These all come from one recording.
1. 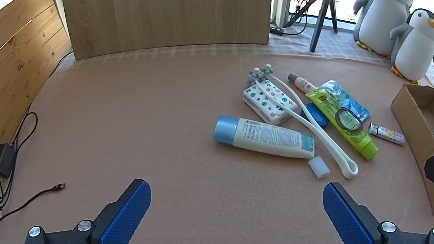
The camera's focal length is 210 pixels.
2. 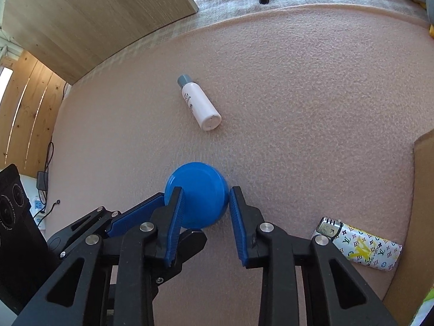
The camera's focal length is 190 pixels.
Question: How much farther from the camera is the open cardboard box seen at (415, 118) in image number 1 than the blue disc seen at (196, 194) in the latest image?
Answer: 6.1in.

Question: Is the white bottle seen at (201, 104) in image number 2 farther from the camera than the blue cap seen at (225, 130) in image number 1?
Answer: No.

